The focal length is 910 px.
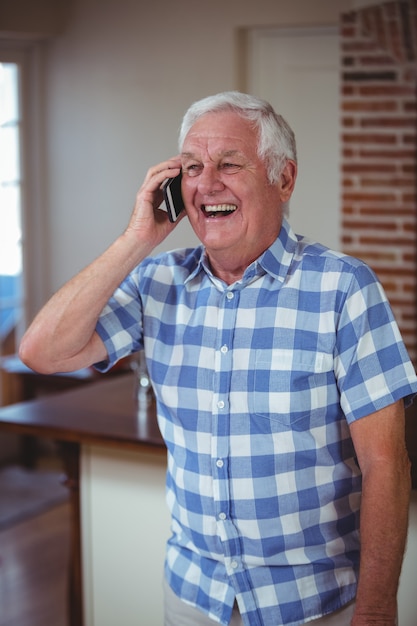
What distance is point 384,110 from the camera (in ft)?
14.1

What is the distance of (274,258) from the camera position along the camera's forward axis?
1646 millimetres

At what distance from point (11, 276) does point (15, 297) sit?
13cm

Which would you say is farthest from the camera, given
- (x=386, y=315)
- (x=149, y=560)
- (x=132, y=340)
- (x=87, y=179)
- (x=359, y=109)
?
(x=87, y=179)

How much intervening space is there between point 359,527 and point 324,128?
3286mm

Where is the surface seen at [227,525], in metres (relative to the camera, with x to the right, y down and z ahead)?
(0.03, 0.38, 1.63)

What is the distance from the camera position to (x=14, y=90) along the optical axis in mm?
5355

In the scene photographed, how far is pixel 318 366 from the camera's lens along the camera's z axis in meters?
1.56

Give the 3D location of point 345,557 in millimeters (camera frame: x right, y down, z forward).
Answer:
(250, 446, 1669)

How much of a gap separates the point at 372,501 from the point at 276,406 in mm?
226

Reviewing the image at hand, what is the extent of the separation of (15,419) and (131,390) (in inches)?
18.3

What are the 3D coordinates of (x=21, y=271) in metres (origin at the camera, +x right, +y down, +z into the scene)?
(-1.12, -0.25, 5.48)

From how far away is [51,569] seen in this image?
3.92 meters

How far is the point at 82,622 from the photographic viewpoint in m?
2.84

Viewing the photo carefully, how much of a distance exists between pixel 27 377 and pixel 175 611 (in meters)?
3.60

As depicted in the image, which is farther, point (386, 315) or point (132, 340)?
point (132, 340)

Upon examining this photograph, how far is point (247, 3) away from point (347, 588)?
3.71m

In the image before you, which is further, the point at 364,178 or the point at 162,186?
the point at 364,178

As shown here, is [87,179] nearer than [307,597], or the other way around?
[307,597]

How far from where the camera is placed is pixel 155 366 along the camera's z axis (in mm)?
1762

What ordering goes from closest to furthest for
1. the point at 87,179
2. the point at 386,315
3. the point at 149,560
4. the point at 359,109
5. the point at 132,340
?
the point at 386,315 < the point at 132,340 < the point at 149,560 < the point at 359,109 < the point at 87,179

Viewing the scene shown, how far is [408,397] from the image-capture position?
5.10ft

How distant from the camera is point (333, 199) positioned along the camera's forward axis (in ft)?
15.5
